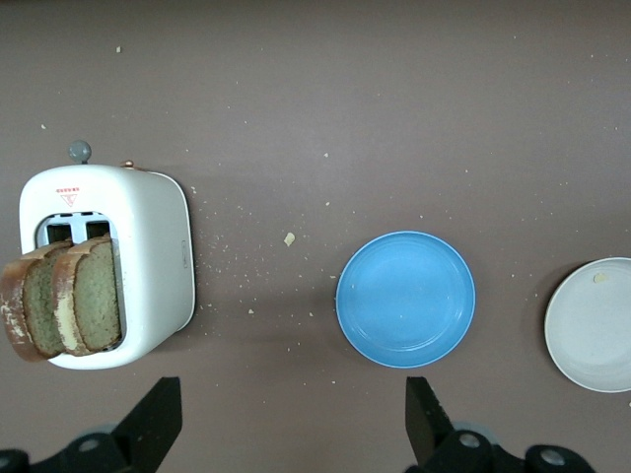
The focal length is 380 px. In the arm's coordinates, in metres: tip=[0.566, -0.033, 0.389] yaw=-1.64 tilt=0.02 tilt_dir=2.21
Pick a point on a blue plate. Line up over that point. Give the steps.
Blue plate: pixel (406, 290)
Where the gripper would land: (316, 255)
Error right in the image ~ 0.131 m
Error up in the image ~ -0.053 m
Image right, in the arm's axes = (cos(yaw), sin(yaw)) = (cos(-1.64), sin(-1.64)) = (-0.069, -0.998)
Image up, in the arm's axes = (-sin(yaw), cos(yaw)) = (0.998, -0.069)
Move = error right * image right + error up * image up = 0.131 * (-0.069, -0.998) + (-0.053) * (0.998, -0.069) = (-0.062, -0.127) m
Goal = tip + move = (0.566, -0.033) + (-0.062, -0.127) = (0.504, -0.160) m
Distance to move = sqrt((-0.062)**2 + (-0.127)**2) = 0.141 m
Lined up before moving (within 0.02 m)? 0.141 >= 0.02, so no
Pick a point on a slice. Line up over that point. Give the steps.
Slice: pixel (25, 285)
Where the gripper would land: (316, 255)
Error right in the image ~ -0.251 m
Error up in the image ~ 0.009 m (measured parallel to the ground, though from here the point appears below the landing spot)
Image right, in the arm's axes = (cos(yaw), sin(yaw)) = (cos(-1.64), sin(-1.64)) = (-0.069, -0.998)
Image up, in the arm's axes = (-sin(yaw), cos(yaw)) = (0.998, -0.069)
Move = error right * image right + error up * image up = -0.251 * (-0.069, -0.998) + 0.009 * (0.998, -0.069) = (0.026, 0.250) m
Goal = tip + move = (0.566, -0.033) + (0.026, 0.250) = (0.592, 0.217) m
Distance to move = sqrt(0.026**2 + 0.250**2) = 0.251 m
Lined up before moving (within 0.02 m)? 0.251 >= 0.02, so no
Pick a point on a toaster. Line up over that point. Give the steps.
Toaster: pixel (84, 201)
Where the gripper would land: (316, 255)
Error right in the image ~ -0.235 m
Error up in the image ~ 0.082 m
Image right, in the arm's axes = (cos(yaw), sin(yaw)) = (cos(-1.64), sin(-1.64)) = (-0.069, -0.998)
Image up, in the arm's axes = (-sin(yaw), cos(yaw)) = (0.998, -0.069)
Move = error right * image right + error up * image up = -0.235 * (-0.069, -0.998) + 0.082 * (0.998, -0.069) = (0.098, 0.229) m
Goal = tip + move = (0.566, -0.033) + (0.098, 0.229) = (0.664, 0.196) m
Distance to move = sqrt(0.098**2 + 0.229**2) = 0.249 m
Lined up before moving (within 0.02 m)? 0.249 >= 0.02, so no
